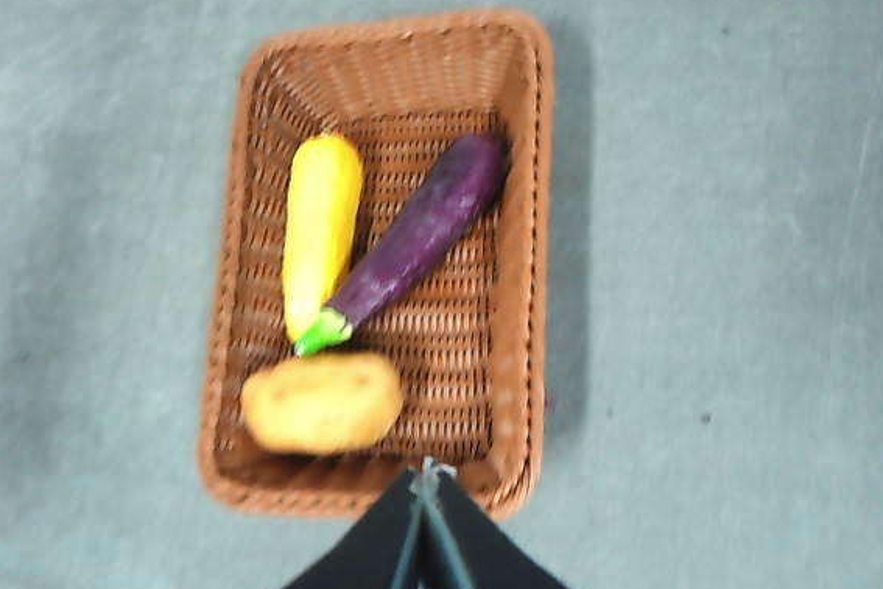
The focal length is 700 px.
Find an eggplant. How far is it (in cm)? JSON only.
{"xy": [461, 183], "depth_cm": 41.3}
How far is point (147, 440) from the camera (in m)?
0.478
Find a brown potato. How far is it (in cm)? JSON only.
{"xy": [327, 404], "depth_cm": 38.1}
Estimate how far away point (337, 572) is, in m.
0.089
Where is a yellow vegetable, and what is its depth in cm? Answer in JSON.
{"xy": [327, 167], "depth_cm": 42.7}
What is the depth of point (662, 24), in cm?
46.4
